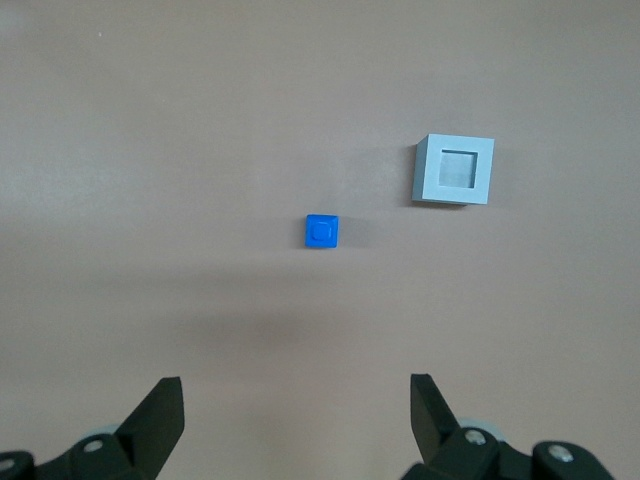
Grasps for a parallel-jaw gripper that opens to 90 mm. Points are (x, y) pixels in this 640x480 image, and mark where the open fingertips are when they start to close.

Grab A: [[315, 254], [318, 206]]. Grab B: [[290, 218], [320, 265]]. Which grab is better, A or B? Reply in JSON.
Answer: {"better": "A", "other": "slips"}

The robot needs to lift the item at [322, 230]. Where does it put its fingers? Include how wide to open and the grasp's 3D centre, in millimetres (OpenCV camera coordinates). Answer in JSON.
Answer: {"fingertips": [[300, 230], [344, 231]], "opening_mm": 66, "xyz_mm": [-3, -14, 583]}

